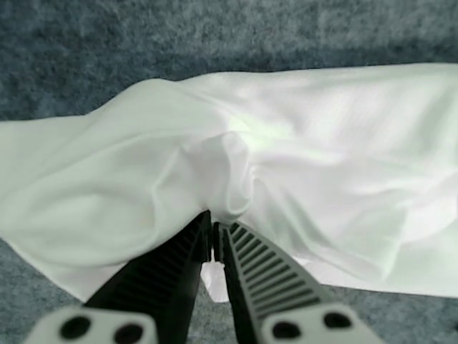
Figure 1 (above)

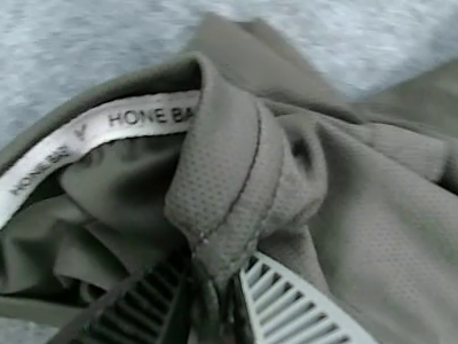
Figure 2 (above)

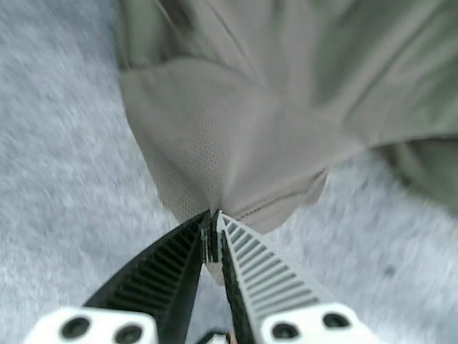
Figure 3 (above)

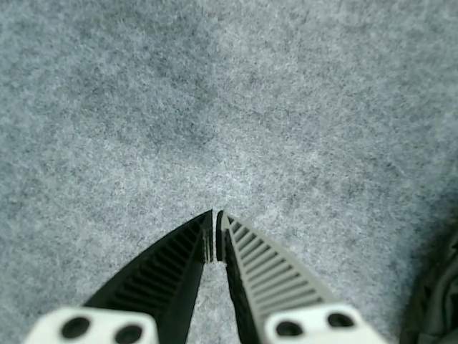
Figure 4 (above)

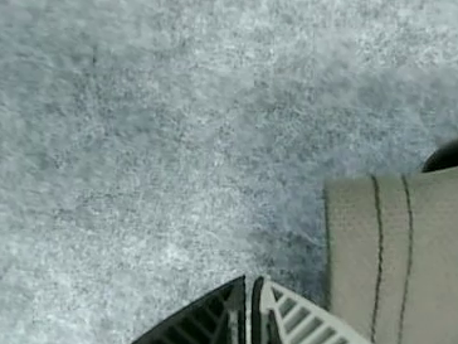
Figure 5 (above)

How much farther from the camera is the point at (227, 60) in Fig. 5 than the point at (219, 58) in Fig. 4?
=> 0.8 inches.
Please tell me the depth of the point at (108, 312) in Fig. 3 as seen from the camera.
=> 2.9 inches.
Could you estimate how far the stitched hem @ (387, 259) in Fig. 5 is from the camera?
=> 5.5 inches.
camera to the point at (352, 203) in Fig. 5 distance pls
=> 5.4 inches.
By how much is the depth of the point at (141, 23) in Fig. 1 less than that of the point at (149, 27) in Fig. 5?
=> 2.0 inches.
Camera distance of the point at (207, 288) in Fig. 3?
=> 10.4 inches.
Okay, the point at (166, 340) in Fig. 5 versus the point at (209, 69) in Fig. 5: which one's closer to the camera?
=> The point at (166, 340) in Fig. 5.
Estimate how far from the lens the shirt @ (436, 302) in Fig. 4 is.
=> 5.9 inches.
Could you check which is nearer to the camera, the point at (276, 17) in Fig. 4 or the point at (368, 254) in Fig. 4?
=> The point at (276, 17) in Fig. 4.
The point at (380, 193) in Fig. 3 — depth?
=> 9.3 inches.
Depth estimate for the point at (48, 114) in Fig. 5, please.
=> 6.5 inches.
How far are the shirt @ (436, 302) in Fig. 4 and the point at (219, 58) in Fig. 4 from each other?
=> 5.8 inches.
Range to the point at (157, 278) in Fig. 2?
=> 4.4 inches.
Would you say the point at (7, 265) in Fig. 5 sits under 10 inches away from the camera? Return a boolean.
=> True
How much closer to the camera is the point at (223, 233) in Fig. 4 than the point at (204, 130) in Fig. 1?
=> 0.9 inches.
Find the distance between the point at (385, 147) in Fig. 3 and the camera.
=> 8.9 inches.
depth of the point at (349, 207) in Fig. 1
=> 6.2 inches.
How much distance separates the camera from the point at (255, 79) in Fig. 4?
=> 5.6 inches.
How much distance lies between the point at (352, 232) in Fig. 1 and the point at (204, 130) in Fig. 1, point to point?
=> 3.5 inches.
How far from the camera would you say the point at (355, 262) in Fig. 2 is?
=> 5.8 inches.
